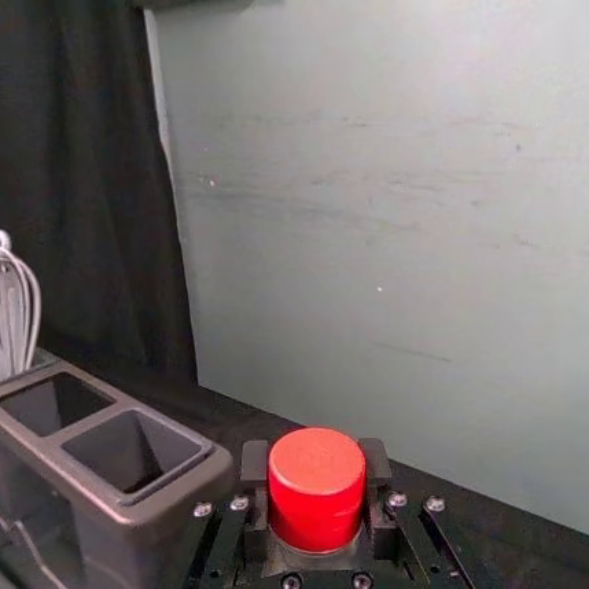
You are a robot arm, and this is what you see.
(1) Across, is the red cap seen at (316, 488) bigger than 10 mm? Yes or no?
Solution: yes
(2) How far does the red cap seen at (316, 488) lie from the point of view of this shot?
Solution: Maybe 0.126 m.
